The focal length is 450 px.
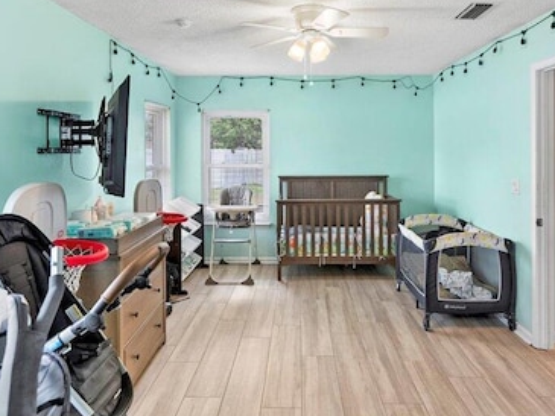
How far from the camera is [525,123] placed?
3.38 meters

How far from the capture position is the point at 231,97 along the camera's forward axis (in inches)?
226

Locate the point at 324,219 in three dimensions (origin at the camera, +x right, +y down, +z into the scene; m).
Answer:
(0.55, 0.12, 5.17)

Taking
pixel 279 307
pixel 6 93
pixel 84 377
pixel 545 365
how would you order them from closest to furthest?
pixel 84 377, pixel 6 93, pixel 545 365, pixel 279 307

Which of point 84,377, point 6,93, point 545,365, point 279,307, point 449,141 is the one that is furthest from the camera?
point 449,141

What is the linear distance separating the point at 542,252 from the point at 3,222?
3437 mm

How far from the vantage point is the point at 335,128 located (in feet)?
18.9

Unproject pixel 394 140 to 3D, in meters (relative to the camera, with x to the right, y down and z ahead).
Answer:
(1.54, -0.90, 5.74)

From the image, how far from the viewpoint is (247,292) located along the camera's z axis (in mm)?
4799

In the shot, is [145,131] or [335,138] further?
[335,138]

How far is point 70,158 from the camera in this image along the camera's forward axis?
3.25 meters

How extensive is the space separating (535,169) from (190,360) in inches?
113

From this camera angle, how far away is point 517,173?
3529mm

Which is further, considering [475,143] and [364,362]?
[475,143]

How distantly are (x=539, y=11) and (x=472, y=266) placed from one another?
2.48 metres

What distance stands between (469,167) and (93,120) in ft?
11.9

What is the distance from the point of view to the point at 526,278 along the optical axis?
348 centimetres

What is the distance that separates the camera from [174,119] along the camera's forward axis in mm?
5674

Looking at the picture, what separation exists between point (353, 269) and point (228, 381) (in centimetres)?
297

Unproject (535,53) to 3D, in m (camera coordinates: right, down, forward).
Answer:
(1.95, -1.16, 3.20)

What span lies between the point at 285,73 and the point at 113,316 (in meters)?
3.76

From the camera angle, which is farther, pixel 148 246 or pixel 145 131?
pixel 145 131

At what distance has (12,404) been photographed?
995mm
